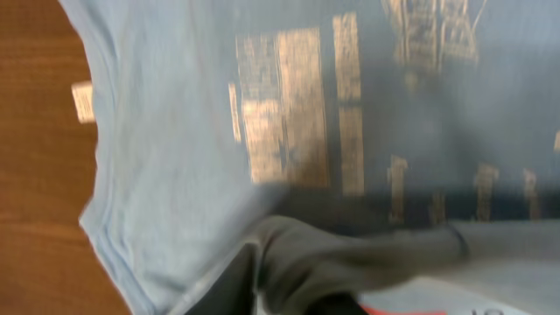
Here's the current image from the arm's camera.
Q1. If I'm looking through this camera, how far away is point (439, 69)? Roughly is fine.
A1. 5 inches

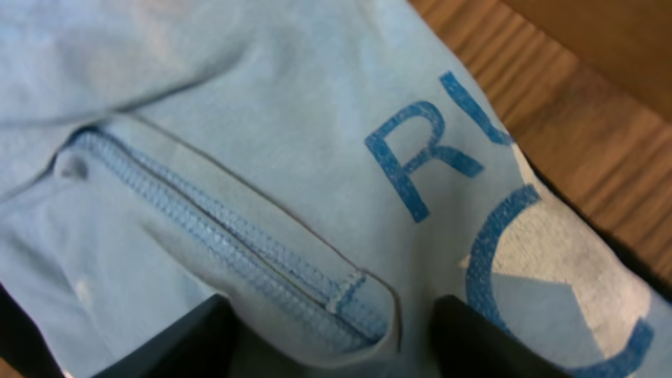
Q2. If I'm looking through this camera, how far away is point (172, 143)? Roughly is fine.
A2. 5 inches

